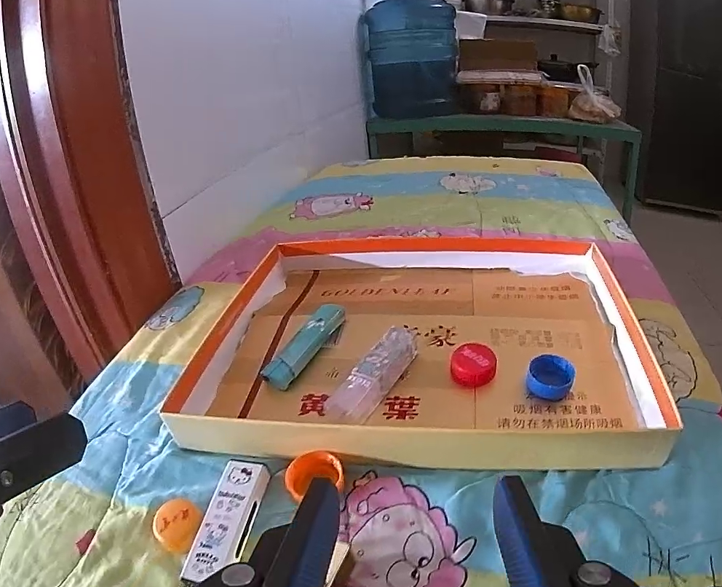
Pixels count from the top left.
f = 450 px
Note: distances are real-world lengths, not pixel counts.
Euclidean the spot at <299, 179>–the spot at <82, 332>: 19.6 in
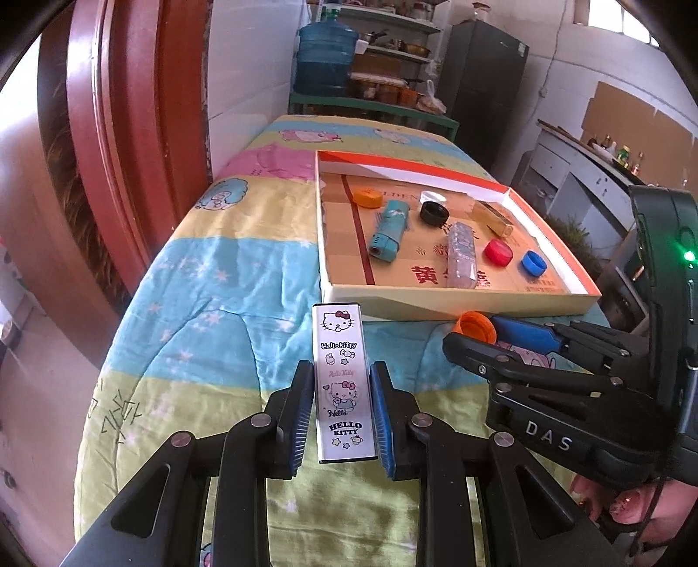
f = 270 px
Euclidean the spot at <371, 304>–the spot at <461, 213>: 8.4 in
